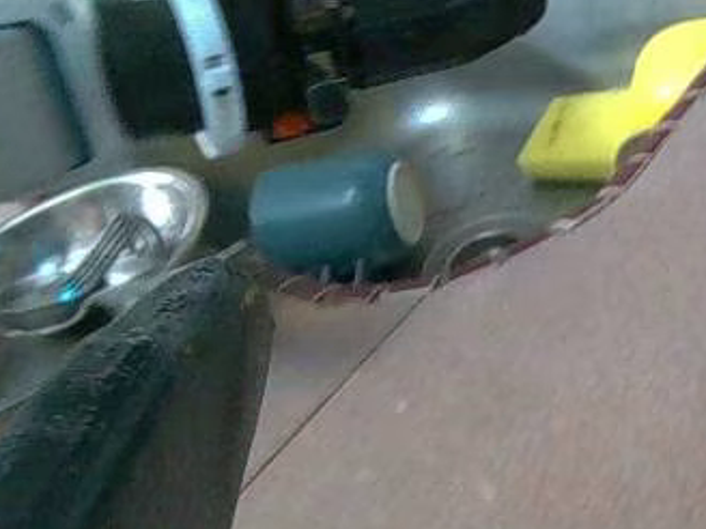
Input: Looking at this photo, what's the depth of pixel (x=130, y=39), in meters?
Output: Its depth is about 0.268 m.
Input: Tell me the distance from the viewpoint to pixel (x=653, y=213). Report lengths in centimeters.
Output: The depth is 24.9 cm.
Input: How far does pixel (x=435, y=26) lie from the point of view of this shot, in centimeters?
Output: It's roughly 28.1 cm from the lens.
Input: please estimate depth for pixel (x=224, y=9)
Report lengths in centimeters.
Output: That's 26.6 cm.
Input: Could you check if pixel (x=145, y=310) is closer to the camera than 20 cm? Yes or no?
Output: Yes.
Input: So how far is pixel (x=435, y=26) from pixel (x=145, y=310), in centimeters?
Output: Looks like 21.5 cm.
